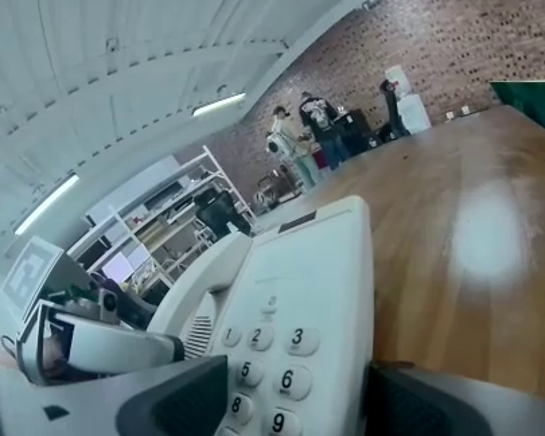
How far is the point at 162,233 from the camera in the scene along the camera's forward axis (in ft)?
10.660

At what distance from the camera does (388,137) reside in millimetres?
2309

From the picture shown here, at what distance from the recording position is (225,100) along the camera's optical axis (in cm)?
371.9

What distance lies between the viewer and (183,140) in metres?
4.159

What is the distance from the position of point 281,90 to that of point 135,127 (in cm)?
284.6

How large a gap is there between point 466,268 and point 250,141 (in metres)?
5.915

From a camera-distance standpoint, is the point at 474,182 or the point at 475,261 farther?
the point at 474,182

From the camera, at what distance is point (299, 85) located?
373.6cm

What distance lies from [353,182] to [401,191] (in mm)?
198

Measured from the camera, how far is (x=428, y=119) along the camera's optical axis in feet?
8.162

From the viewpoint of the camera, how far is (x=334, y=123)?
3.028 meters

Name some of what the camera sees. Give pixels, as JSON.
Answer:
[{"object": "grey-buttoned keypad", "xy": [265, 393]}]

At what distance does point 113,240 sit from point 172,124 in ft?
11.739

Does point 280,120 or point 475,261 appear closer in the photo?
point 475,261

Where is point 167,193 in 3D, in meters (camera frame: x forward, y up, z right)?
(4.021, 0.553, -2.125)

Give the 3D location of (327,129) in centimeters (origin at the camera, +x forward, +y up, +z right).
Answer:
(292.1, 133.5, 78.6)

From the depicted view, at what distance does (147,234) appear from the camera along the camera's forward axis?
3124 mm

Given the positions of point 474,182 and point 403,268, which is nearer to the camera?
point 403,268
